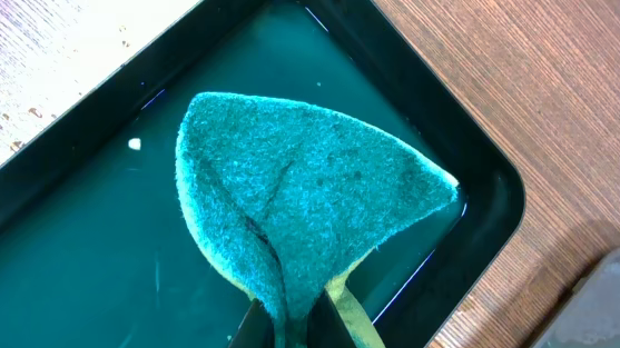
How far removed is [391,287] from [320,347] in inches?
6.24

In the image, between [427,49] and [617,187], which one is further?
[617,187]

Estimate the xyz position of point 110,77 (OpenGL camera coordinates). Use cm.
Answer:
(-8.3, 4.0, -14.6)

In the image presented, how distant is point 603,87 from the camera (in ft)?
0.90

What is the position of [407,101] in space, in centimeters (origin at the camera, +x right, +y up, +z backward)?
(5.6, 4.1, -21.0)

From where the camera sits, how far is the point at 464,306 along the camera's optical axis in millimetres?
229

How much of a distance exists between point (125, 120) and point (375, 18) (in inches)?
5.42

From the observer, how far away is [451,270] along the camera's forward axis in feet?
0.64

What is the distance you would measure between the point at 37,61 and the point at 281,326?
0.608ft

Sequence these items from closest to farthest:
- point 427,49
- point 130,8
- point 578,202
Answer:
point 130,8, point 427,49, point 578,202

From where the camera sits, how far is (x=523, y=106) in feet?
0.83

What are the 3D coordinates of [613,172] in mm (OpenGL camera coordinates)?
(221, 1, -270)

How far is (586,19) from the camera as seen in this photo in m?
0.27

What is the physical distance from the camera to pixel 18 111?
0.560ft

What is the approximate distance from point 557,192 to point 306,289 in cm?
24.1

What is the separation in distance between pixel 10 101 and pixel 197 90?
0.09 m

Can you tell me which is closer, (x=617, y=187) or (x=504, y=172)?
(x=504, y=172)

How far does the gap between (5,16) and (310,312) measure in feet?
0.69

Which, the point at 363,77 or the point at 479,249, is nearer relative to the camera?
the point at 479,249

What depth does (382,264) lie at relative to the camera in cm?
21.2

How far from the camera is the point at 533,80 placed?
0.26m

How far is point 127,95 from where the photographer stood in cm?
16.5

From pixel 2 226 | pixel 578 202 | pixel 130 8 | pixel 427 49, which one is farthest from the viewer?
pixel 578 202
